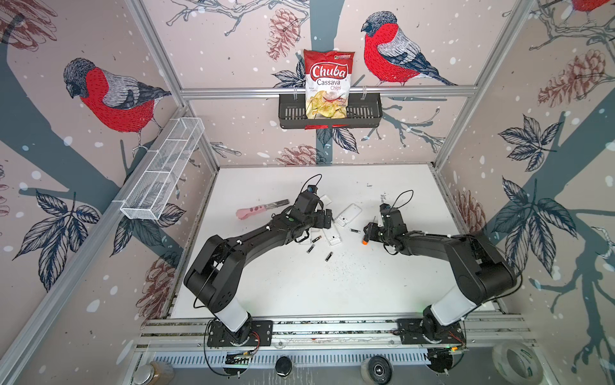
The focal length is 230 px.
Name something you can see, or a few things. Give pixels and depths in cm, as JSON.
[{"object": "metal lidded jar", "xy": [154, 372], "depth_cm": 60.8}, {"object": "aluminium base rail", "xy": [167, 333], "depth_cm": 75.9}, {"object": "clear tape roll", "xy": [515, 363], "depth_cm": 71.1}, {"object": "Chuba cassava chips bag", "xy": [327, 90], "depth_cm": 86.2}, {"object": "white wire mesh basket", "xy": [162, 167], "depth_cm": 80.0}]
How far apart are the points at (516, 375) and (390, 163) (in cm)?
92.4
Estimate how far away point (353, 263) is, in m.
0.90
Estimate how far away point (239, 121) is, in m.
1.08
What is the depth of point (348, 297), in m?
0.82
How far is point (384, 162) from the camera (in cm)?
128.2
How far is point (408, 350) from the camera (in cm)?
71.9
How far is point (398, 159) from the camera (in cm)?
126.7
